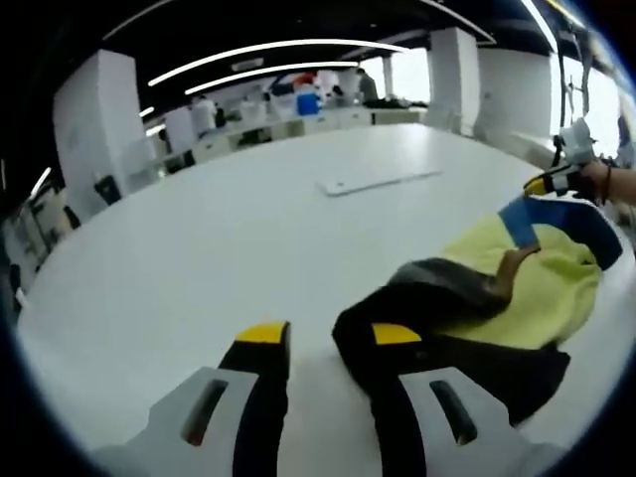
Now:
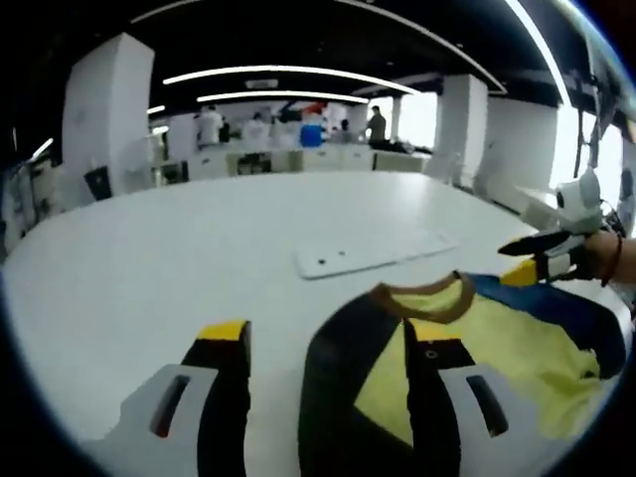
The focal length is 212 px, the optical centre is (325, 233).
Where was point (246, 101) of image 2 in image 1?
[235, 84]
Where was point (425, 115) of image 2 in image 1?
[417, 71]
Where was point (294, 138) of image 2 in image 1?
[291, 109]
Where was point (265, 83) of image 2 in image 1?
[251, 64]
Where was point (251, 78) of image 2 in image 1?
[236, 61]
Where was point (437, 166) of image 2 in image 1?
[435, 118]
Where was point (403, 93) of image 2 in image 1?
[392, 52]
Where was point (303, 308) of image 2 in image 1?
[332, 211]
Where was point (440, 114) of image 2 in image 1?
[432, 69]
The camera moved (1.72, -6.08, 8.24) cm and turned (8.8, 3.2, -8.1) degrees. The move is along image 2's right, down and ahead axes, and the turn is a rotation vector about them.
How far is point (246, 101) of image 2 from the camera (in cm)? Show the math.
In image 1: (235, 84)
Lens distortion: too large to triangulate
Depth by eye: about 508.1 cm
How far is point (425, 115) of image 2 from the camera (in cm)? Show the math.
In image 1: (417, 71)
Lens distortion: too large to triangulate
Depth by eye: about 438.1 cm
